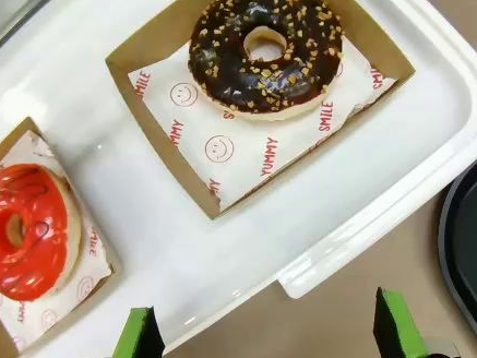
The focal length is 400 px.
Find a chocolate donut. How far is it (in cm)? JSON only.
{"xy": [258, 90], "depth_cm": 21.2}
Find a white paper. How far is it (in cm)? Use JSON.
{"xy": [27, 321], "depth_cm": 26.1}
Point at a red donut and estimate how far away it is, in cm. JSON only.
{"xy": [27, 230], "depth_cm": 23.5}
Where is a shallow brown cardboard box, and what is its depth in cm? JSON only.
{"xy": [165, 34], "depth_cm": 24.4}
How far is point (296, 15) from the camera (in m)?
0.218
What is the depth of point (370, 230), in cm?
20.2
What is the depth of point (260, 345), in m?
0.231
